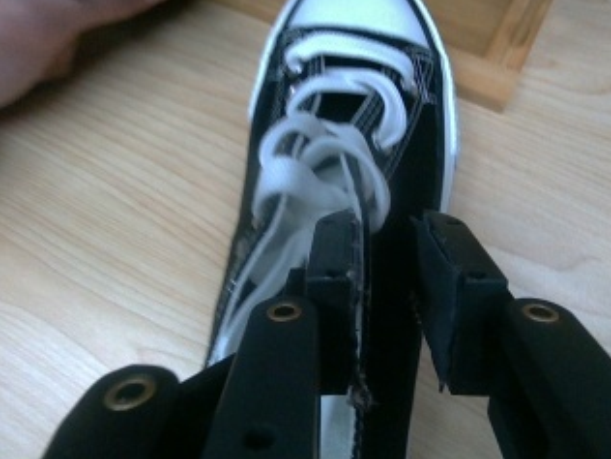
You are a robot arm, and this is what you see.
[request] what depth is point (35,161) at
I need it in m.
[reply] 0.223
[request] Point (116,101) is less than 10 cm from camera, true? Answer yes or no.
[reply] No.
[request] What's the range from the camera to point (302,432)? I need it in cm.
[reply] 4.9
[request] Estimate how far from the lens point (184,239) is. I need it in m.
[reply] 0.198
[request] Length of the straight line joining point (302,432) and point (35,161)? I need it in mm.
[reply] 226
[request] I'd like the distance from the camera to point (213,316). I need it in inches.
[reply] 7.2
